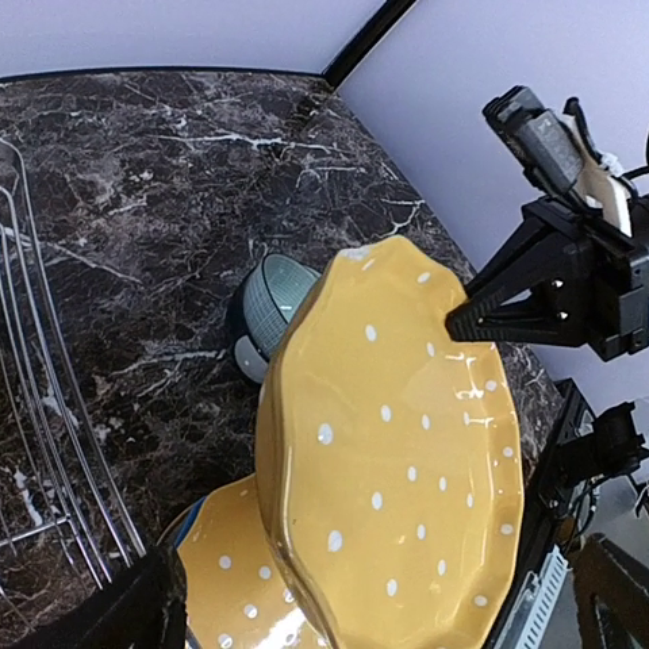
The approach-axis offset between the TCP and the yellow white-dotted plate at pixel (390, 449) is 9 cm.
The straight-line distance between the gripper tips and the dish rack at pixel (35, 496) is 26 cm.
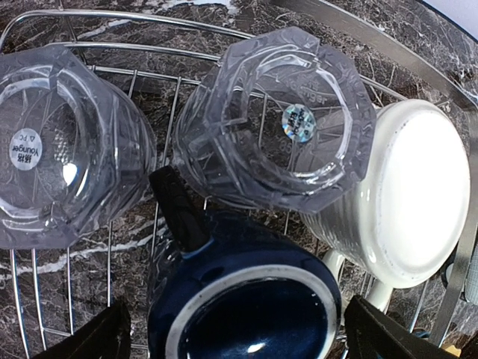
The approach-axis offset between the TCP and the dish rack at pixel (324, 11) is 5 cm.
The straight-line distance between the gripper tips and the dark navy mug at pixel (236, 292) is 2 cm.
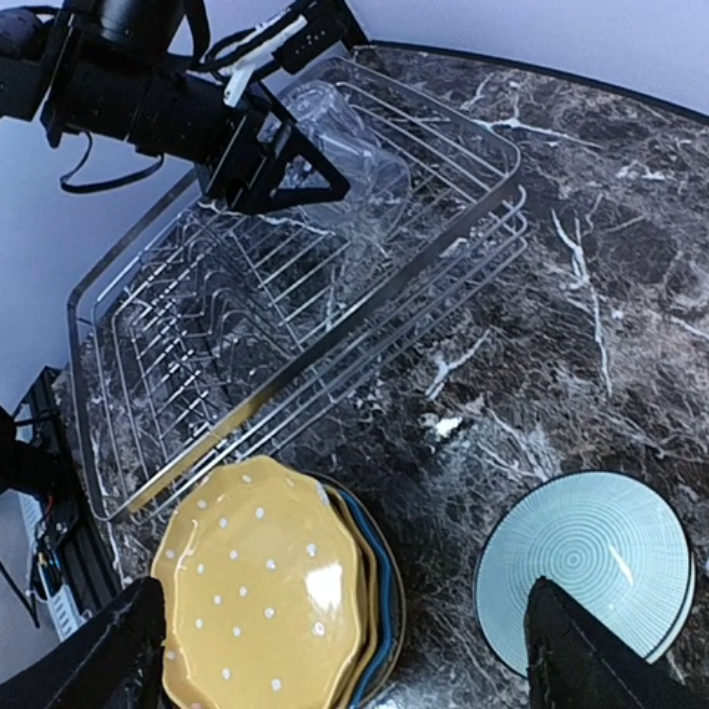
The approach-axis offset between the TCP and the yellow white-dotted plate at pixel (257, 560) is 16 cm.
